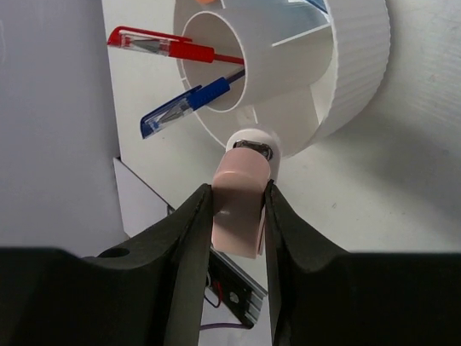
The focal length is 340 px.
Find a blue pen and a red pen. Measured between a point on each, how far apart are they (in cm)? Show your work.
Blue pen: at (199, 95), depth ≈ 21.6 cm
Red pen: at (126, 37), depth ≈ 19.8 cm
Gap across the image ≈ 5.2 cm
Depth gap = 21.6 - 19.8 = 1.8 cm
Straight-line distance = √(gap across the image² + depth gap²) = √(5.2² + 1.8²) = 5.5 cm
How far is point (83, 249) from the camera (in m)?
0.76
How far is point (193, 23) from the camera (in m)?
0.21
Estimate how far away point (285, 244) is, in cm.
8.3
